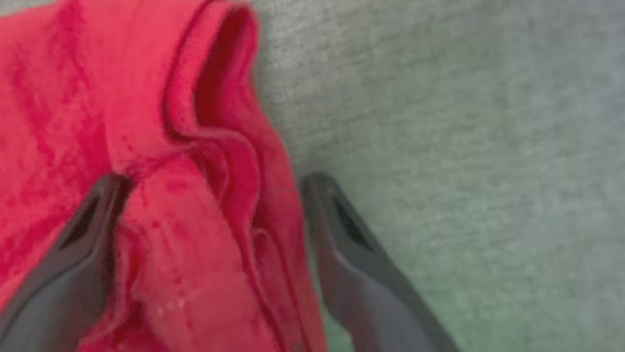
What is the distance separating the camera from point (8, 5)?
3.43 inches

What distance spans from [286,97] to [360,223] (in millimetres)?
28

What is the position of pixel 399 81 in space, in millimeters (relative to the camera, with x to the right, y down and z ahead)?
(16, -18, 90)

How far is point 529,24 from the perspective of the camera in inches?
3.51

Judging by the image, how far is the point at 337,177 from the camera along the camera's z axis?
93mm

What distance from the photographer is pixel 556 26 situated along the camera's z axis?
0.089m

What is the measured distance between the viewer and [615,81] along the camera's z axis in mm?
90

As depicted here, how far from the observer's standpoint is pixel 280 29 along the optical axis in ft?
0.291

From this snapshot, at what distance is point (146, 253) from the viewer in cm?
8.3

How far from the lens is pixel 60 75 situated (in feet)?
0.280

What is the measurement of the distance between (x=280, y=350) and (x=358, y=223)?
30mm

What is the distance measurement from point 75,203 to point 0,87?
0.097 feet

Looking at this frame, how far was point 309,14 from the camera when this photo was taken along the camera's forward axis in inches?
3.49

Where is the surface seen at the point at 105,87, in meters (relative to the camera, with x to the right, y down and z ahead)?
(-0.041, -0.018, 0.084)

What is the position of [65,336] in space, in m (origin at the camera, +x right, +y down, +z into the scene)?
(-0.039, 0.026, 0.067)

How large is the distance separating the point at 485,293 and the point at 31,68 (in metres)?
0.101

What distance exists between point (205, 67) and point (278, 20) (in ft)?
0.056
